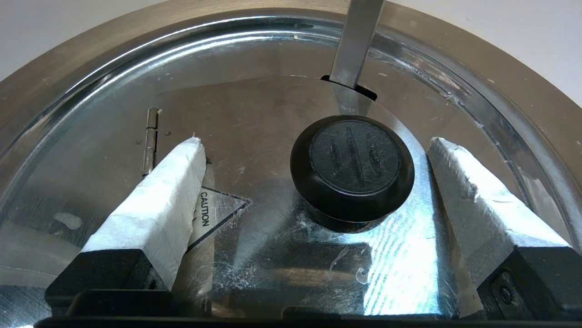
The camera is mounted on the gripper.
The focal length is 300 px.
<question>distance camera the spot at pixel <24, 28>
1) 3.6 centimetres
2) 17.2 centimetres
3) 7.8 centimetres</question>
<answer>2</answer>
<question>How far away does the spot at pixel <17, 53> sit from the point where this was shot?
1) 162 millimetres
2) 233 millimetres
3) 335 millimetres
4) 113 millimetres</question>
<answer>1</answer>
